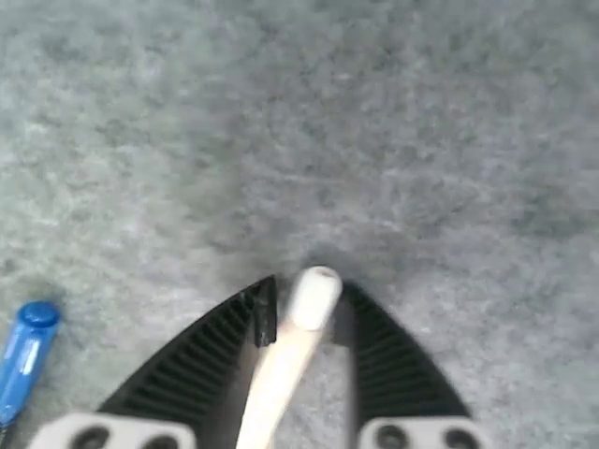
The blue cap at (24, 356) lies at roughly 12.9 centimetres from the camera.
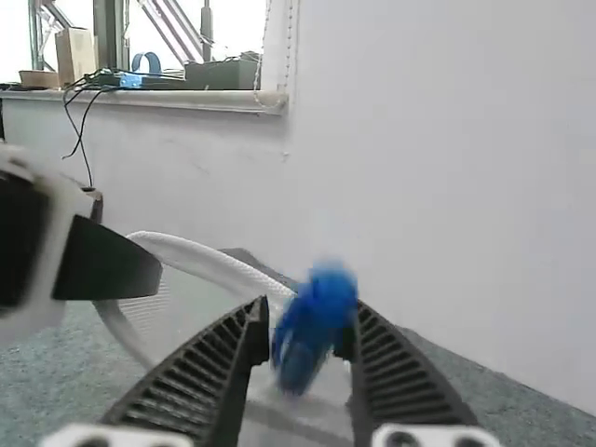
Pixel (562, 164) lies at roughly 37.6 centimetres from the camera.
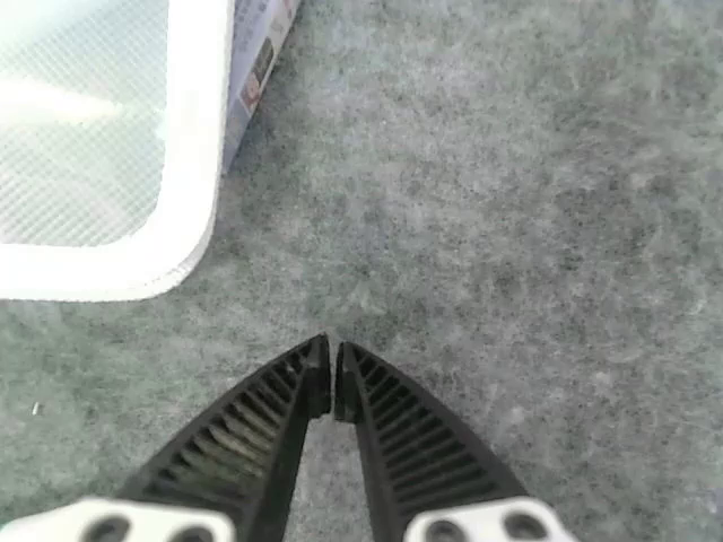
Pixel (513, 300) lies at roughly 15.0 centimetres from the camera.
